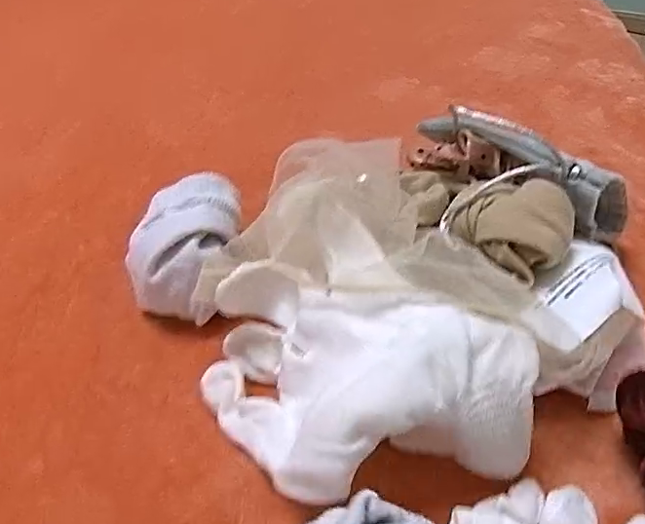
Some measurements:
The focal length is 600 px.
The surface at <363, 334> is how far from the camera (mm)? 193 millimetres, roughly.
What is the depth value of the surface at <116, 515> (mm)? 206 millimetres or so.
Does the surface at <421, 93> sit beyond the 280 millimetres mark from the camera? Yes.
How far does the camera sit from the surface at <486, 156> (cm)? Roughly 26 centimetres.
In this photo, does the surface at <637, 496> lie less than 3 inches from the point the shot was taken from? No.
